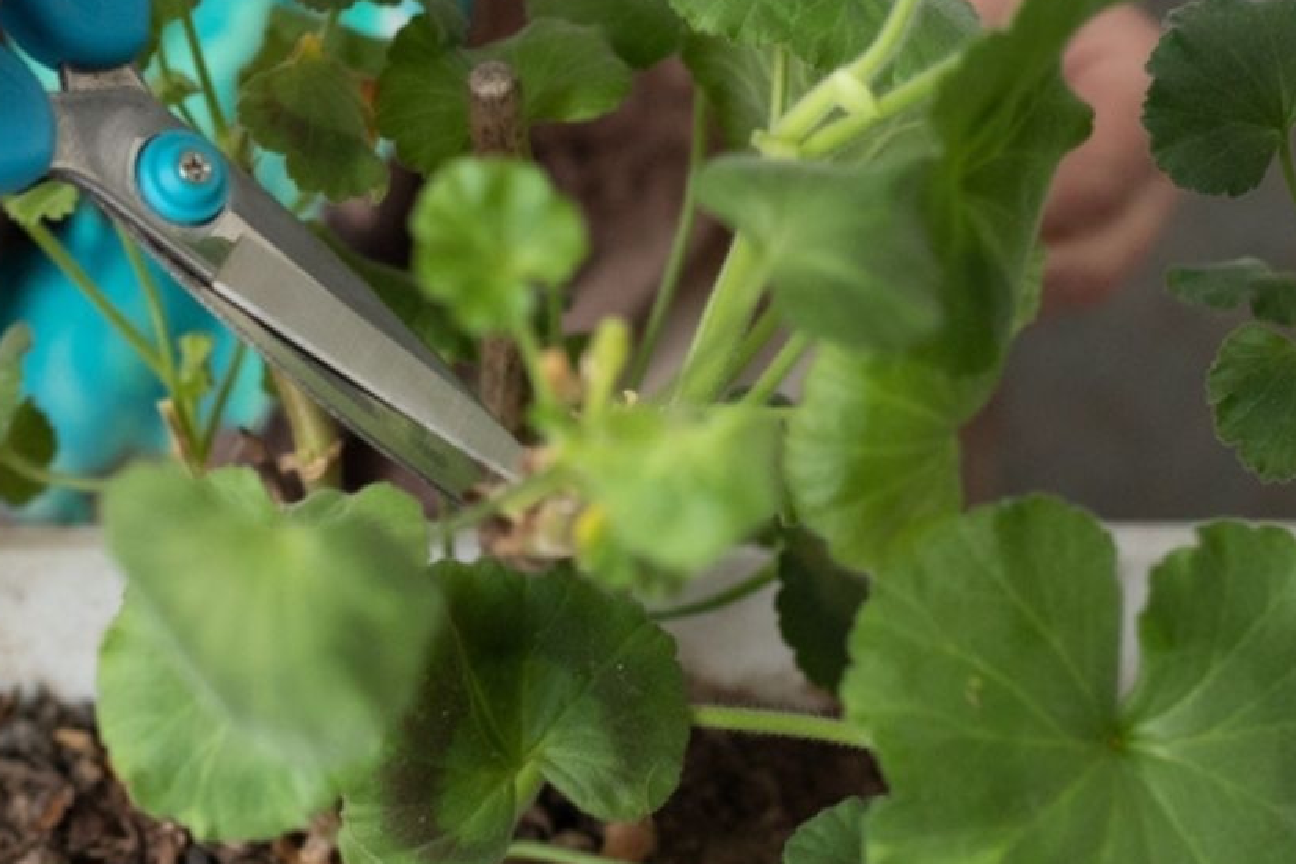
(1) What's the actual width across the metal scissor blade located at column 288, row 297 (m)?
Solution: 0.020 m
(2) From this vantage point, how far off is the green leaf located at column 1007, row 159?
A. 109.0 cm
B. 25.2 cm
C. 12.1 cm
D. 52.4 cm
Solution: D.
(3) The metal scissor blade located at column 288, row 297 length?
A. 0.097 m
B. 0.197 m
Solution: A.
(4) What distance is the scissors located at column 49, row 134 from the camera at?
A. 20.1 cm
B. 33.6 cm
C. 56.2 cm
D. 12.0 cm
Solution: C.
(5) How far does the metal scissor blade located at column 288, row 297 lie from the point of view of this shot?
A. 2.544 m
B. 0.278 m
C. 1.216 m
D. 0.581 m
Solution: D.
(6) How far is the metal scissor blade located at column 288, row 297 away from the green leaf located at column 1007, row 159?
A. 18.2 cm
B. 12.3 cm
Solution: B.
